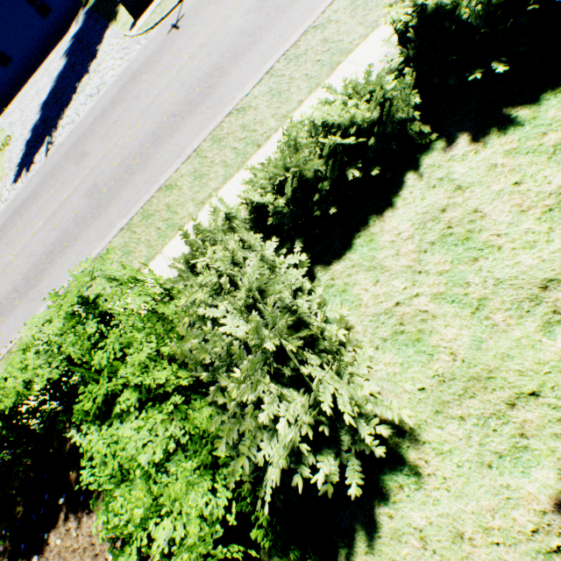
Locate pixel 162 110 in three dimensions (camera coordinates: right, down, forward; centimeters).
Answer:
(-391, -562, 930)

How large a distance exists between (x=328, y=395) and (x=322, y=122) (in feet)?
13.1

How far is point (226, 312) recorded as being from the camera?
13.1 feet

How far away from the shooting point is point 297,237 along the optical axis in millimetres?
4574

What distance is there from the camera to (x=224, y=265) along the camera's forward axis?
4062 mm

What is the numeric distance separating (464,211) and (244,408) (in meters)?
3.88

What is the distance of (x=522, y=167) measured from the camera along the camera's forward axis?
3.76m

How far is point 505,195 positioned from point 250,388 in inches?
162

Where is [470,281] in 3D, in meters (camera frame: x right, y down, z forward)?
(2.42, 0.02, 3.58)

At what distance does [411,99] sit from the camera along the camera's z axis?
13.1ft

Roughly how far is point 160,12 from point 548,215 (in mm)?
16816

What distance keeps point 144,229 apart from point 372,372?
21.0ft

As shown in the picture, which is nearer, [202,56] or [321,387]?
[321,387]

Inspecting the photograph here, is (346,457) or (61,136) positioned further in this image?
(61,136)

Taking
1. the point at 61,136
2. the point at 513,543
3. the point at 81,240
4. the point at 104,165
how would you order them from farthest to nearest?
the point at 61,136, the point at 104,165, the point at 81,240, the point at 513,543

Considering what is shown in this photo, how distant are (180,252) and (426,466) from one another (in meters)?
5.65

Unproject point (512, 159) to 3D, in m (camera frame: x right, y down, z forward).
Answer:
(3.18, -1.65, 3.85)

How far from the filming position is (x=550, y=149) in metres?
3.68

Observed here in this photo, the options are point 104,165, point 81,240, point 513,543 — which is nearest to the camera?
point 513,543

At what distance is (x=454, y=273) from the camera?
369cm

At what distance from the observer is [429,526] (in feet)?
9.78

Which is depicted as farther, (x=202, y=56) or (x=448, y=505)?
(x=202, y=56)

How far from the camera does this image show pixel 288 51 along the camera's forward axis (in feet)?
22.9
